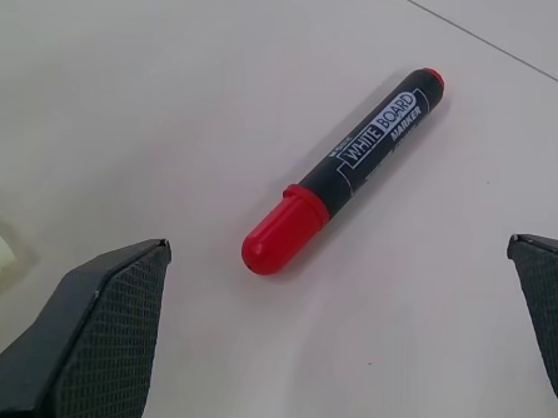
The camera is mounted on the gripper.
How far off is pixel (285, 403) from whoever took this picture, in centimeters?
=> 14.5 cm.
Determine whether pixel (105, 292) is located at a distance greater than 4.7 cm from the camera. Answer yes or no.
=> Yes.
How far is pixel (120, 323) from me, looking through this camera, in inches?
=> 3.0 in.
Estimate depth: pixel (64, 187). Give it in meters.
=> 0.179 m.
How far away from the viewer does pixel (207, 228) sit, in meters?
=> 0.179 m.
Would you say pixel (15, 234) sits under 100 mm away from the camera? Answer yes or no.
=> No.
